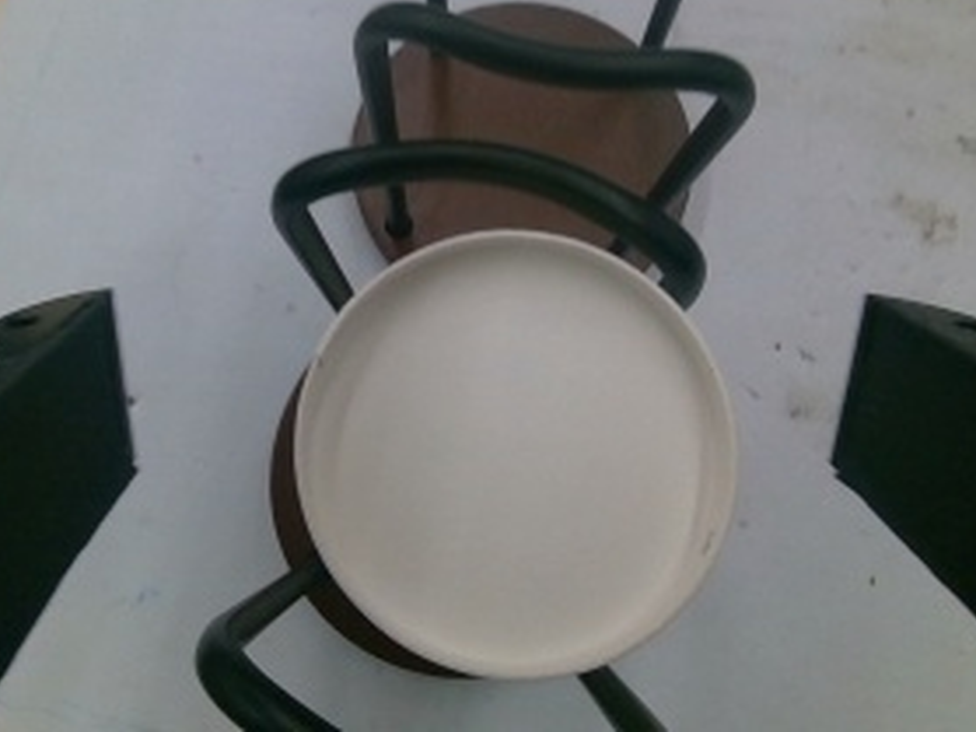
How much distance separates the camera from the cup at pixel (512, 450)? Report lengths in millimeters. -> 98
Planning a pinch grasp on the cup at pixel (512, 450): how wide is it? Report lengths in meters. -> 0.055
